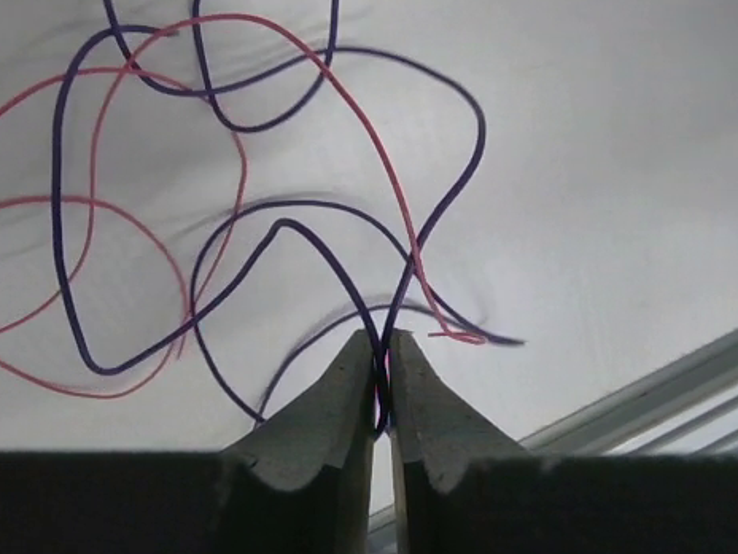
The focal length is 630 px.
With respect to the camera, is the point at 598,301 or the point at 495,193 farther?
the point at 598,301

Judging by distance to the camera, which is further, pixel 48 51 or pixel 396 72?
pixel 396 72

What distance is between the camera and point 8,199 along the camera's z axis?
181 millimetres

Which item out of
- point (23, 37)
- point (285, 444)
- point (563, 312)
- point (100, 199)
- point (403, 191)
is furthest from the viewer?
point (563, 312)

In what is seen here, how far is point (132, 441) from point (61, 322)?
5.7 cm

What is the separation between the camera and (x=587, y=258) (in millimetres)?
260

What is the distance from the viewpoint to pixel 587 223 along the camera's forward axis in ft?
0.822

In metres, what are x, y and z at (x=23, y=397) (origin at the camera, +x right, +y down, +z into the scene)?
(-0.116, 0.040, 0.212)

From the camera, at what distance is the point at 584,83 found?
22.0 cm

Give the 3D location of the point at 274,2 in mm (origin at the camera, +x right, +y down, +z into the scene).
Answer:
(-27, -78, 178)

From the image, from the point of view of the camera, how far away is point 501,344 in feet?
0.879

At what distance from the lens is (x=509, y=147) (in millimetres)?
223

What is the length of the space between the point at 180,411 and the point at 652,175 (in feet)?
0.679

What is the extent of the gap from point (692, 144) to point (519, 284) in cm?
9.0

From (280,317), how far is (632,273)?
155 mm

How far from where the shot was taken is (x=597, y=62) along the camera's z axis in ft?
0.714

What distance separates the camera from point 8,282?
19.2 cm

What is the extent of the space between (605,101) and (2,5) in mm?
192

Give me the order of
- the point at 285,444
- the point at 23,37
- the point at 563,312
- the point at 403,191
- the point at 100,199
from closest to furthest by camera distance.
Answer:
the point at 285,444, the point at 23,37, the point at 100,199, the point at 403,191, the point at 563,312

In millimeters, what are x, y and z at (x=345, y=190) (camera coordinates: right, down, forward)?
(-8, -29, 212)

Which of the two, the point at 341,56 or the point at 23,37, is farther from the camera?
the point at 341,56

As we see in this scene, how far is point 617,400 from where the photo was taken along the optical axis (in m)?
0.312

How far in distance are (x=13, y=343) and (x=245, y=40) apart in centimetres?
12.1
